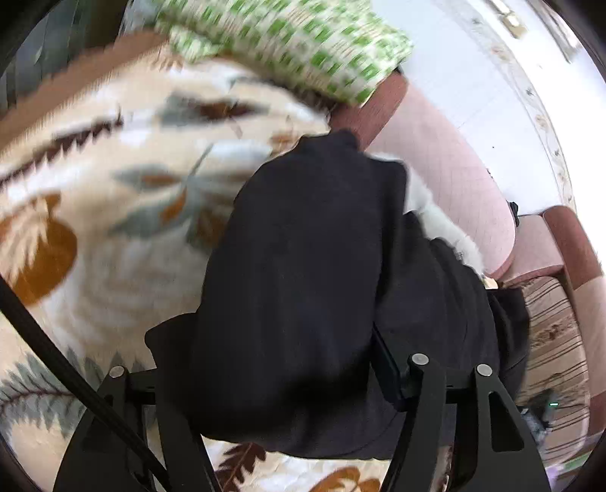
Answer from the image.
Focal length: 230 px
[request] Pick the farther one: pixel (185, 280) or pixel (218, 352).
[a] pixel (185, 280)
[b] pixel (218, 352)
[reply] a
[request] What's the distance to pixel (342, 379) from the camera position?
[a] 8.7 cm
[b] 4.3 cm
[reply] a
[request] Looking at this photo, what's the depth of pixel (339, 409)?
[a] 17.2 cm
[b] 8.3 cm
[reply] b
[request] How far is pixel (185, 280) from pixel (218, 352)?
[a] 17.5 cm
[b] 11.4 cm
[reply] b
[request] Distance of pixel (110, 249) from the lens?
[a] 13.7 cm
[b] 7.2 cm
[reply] a
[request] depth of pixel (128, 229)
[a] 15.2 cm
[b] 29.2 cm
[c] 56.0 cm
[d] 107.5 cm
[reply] a
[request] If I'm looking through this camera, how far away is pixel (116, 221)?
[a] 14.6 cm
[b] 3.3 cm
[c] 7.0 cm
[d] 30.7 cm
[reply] a
